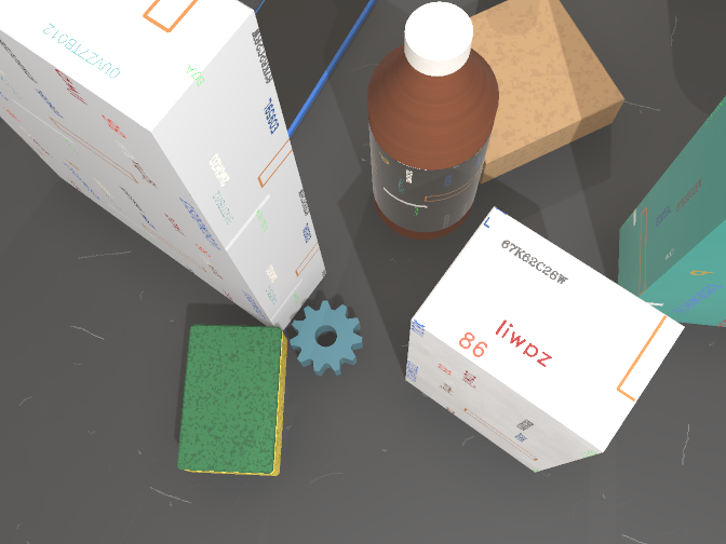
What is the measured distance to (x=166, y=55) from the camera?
0.243 m

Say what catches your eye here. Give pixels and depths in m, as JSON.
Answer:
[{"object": "box", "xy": [535, 345], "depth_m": 0.339}, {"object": "gear", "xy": [326, 324], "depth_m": 0.495}, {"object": "bottle", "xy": [430, 124], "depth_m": 0.390}]

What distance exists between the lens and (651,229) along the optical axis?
0.450 metres

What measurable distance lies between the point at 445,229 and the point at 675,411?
17.6 centimetres

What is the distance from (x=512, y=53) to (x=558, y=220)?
0.368 feet

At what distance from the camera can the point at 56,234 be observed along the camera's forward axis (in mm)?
537

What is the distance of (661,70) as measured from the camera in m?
0.555

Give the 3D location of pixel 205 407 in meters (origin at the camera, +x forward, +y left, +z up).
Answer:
(0.466, 0.092, -0.079)

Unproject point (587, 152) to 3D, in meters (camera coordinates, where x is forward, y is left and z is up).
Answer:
(0.540, -0.148, 0.079)

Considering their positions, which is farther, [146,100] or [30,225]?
[30,225]

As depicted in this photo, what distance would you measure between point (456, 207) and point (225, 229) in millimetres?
192

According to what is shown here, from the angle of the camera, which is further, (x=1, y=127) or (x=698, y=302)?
(x=1, y=127)

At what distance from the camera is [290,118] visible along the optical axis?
0.546 metres

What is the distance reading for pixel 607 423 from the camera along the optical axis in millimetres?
329

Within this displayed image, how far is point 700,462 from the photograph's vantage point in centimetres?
48.1

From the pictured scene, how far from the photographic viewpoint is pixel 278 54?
56.1cm

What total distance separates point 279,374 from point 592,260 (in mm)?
211
